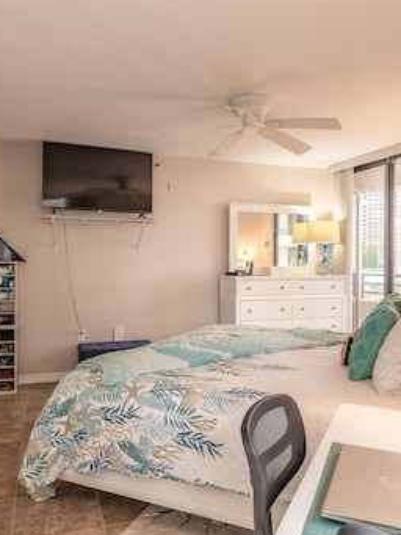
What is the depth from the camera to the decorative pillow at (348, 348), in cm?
259.8
